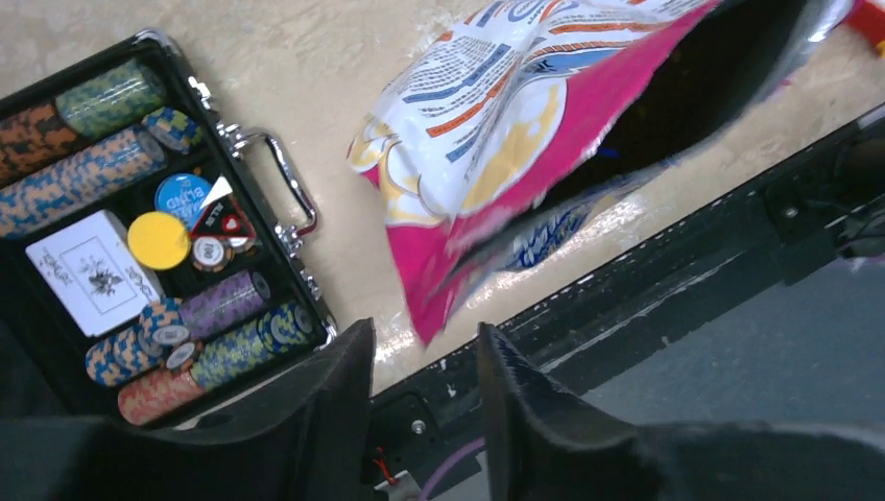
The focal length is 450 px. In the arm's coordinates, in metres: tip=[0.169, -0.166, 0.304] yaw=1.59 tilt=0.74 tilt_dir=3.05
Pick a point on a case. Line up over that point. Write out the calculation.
Case: at (47, 333)
Spot straight below the gripper: (407, 248)
Offset right in the image ~ -0.305 m
Offset up in the image ~ -0.068 m
Image right, in the arm's axes = (cos(yaw), sin(yaw)) = (cos(1.59), sin(1.59)) = (-0.019, 1.000)
Image up, in the arm's axes = (-sin(yaw), cos(yaw)) = (-1.000, -0.019)
Move = offset right * image right + offset up * image up = -0.305 * (-0.019, 1.000) + (-0.068) * (-1.000, -0.019) = (0.074, -0.304) m
New position = tip + move = (0.169, -0.166) + (0.074, -0.304) = (0.243, -0.470) m
Distance to move = sqrt(0.074**2 + (-0.304)**2) = 0.313 m
Already lined up (within 0.02 m)? 0.313 >= 0.02, so no
